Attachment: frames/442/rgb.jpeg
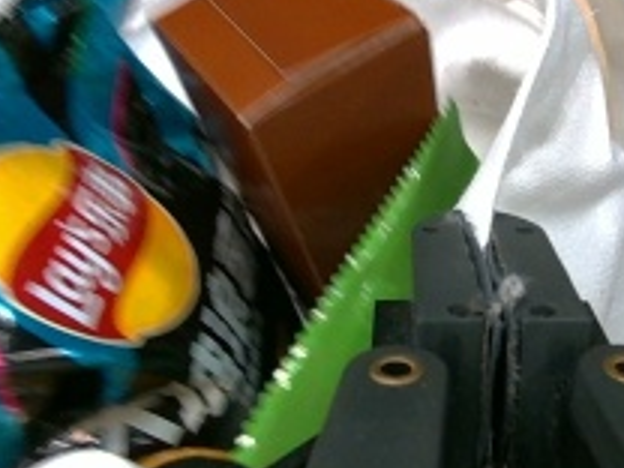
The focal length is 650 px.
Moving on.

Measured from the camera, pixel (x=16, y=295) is 6 in away.
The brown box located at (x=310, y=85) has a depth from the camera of 5 in.
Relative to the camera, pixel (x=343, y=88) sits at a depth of 6 in.
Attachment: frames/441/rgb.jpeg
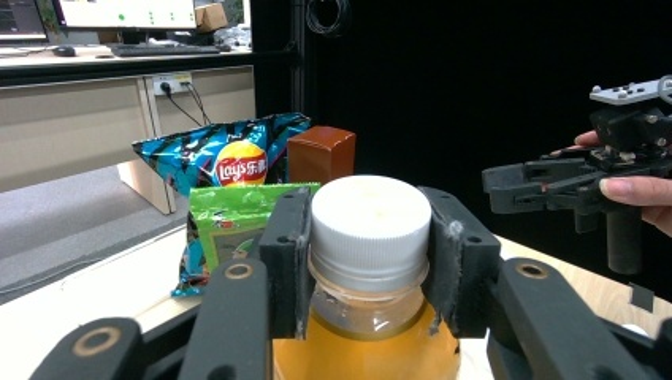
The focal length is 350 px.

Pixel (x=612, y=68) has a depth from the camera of 35 in.
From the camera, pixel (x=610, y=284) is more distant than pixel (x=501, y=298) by 15 in.
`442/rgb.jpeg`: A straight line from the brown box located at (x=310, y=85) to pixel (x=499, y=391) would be 3 in long.
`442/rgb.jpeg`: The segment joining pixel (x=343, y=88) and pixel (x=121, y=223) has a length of 3 in.
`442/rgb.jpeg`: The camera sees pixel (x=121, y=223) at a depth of 7 in.
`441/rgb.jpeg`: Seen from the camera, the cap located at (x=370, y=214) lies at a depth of 3 in.
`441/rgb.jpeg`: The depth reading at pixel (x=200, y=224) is 12 in.
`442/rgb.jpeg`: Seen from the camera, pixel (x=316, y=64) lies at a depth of 6 in.
